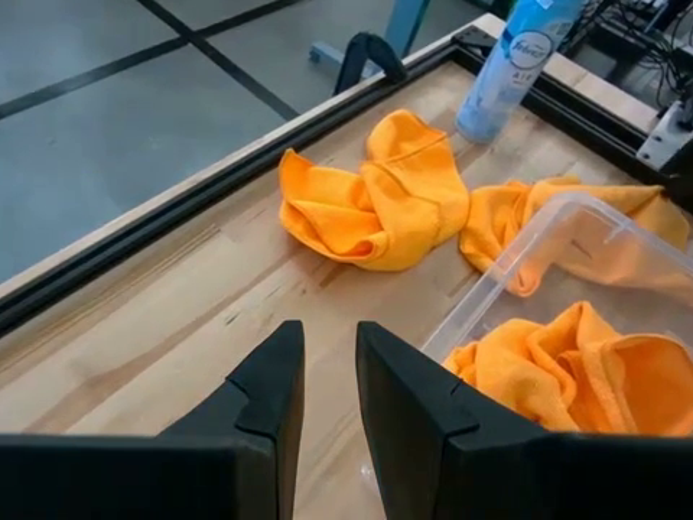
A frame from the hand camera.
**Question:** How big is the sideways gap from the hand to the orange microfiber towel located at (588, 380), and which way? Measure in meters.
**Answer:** It comes to 0.200 m to the right.

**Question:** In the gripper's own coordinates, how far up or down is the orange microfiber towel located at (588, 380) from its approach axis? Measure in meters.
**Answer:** Move the gripper 0.135 m down.

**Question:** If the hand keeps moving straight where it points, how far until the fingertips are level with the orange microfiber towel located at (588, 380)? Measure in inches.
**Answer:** Roughly 7.3 in.

